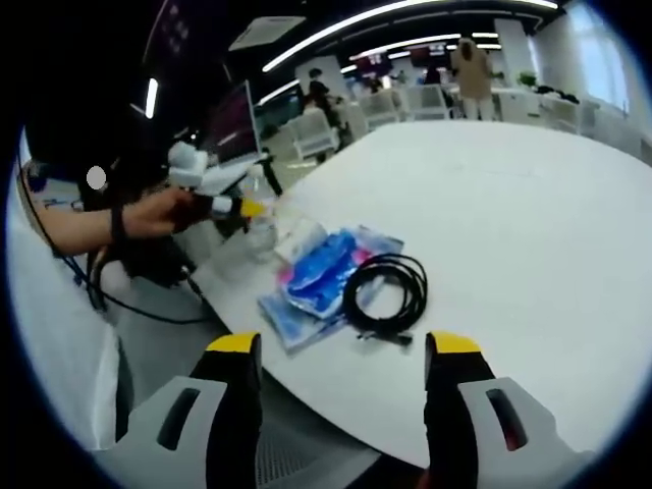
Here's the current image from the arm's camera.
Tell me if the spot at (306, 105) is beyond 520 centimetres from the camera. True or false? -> false
